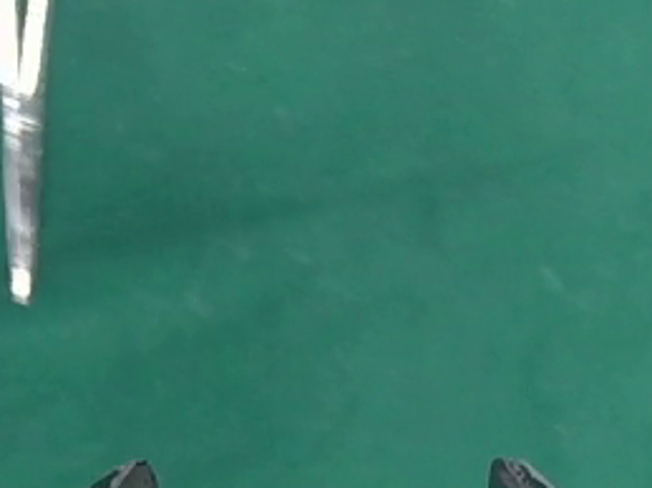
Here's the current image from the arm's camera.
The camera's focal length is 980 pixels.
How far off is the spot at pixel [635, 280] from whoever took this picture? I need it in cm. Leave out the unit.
25.2

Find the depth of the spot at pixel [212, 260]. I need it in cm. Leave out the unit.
22.2

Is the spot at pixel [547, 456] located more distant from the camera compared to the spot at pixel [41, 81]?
yep

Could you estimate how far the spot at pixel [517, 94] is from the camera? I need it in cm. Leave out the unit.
23.0

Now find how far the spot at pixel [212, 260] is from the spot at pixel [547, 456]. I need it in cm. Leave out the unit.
10.8

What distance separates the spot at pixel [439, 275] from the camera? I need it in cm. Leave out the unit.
23.8

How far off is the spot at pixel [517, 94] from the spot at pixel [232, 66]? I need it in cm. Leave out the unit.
6.7

